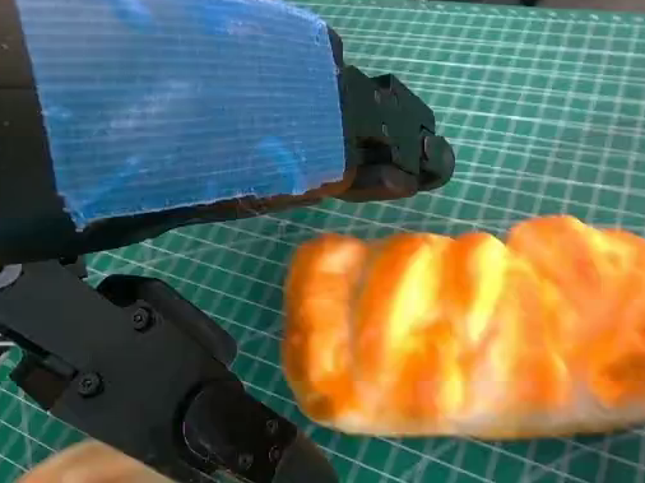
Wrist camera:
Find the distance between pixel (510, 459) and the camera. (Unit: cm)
14.4
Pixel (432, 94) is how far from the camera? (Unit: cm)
23.7
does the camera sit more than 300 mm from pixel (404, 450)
no
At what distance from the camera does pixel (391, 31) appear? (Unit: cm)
27.1
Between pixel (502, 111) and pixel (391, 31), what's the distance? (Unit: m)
0.086
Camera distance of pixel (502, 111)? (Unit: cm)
22.1
